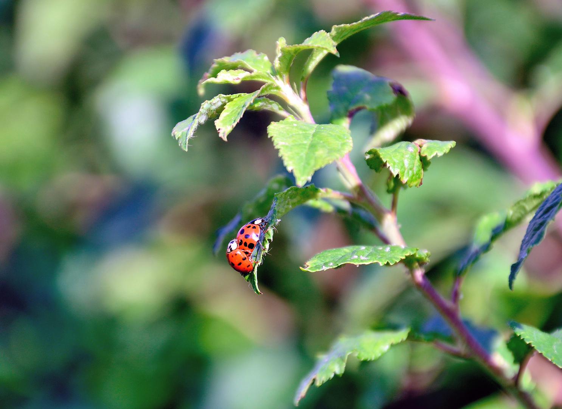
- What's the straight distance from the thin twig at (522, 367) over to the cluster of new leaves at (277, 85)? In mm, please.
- They're about 61 millimetres apart.
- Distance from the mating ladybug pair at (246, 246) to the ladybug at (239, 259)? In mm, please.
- Just about 3 millimetres.
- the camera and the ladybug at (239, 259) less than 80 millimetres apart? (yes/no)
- no
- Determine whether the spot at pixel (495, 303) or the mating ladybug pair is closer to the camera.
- The mating ladybug pair is closer.
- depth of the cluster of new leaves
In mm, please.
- 118 millimetres from the camera.
